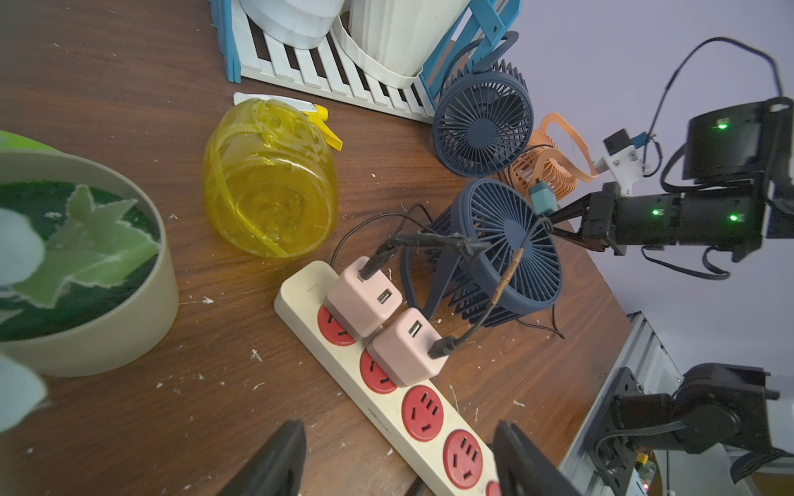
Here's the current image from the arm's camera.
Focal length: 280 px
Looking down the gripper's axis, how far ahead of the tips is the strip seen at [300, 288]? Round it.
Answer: 5 inches
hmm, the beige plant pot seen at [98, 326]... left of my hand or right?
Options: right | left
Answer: left
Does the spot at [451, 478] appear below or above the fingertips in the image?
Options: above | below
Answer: below
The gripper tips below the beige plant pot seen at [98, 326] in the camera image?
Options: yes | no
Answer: yes
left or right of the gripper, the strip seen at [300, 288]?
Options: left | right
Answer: left
